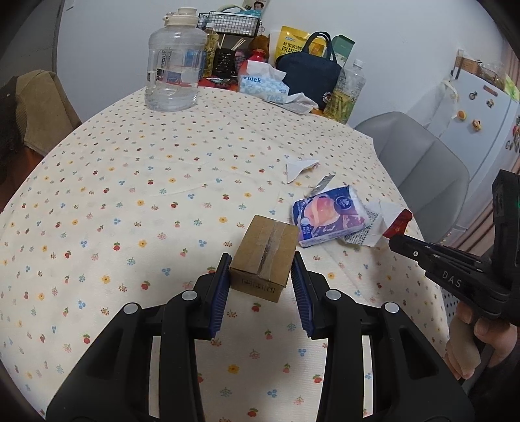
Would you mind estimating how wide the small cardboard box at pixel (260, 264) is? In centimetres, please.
about 3.1 centimetres
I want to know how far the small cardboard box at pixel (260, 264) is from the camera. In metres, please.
about 0.105 metres
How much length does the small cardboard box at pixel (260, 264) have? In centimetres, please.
about 4.9 centimetres
